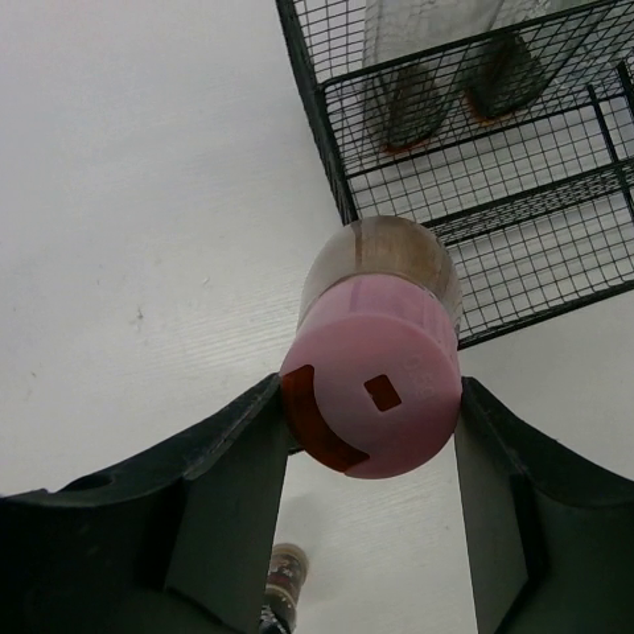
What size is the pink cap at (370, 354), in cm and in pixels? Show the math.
True size ≈ 5.4 cm
Opposite edges: (370, 275), (370, 477)
Size in pixels = 477 - 275 = 202 px
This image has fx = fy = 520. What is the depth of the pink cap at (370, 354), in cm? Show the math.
Depth = focal length × true size / size in pixels = 520 × 5.4 / 202 = 13.9 cm
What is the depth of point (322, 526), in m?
0.424
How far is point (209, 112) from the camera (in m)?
0.425
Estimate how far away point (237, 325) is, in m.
0.423
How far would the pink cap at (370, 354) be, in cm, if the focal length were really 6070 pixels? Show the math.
Depth = focal length × true size / size in pixels = 6070 × 5.4 / 202 = 162.3 cm
